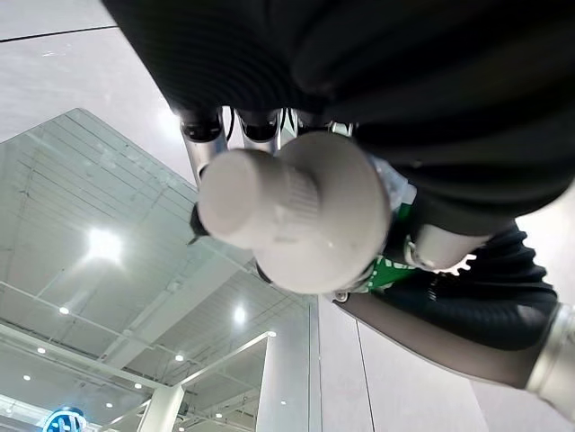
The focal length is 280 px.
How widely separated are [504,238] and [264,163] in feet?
0.47

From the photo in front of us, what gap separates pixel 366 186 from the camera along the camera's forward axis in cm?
8.0

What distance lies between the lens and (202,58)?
62mm

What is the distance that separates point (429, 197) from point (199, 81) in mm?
66

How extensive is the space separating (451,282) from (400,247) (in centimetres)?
9.0

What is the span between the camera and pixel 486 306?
0.14 m

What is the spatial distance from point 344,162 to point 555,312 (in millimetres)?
120

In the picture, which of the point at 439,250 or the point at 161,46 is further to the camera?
the point at 439,250

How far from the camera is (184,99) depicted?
3.23 inches

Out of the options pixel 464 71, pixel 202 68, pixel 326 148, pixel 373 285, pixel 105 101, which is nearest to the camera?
pixel 464 71

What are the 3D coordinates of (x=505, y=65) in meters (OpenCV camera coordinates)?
(0.032, -0.025, 0.042)

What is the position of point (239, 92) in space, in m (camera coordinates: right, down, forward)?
(-0.015, -0.039, 0.077)

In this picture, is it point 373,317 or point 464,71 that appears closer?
point 464,71

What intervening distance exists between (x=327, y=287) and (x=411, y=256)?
33mm

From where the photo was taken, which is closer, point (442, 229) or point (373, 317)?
point (442, 229)

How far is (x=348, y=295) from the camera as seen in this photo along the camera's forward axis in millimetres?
187

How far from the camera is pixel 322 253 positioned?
0.276 feet

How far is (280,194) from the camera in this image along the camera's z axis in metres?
0.07

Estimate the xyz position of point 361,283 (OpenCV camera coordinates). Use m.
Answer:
(0.032, 0.023, 0.132)

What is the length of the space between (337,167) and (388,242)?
36 mm

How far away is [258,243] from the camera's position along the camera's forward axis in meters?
0.07

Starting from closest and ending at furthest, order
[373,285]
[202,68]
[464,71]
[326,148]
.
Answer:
[464,71] → [202,68] → [326,148] → [373,285]

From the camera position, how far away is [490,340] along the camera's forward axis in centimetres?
13.3
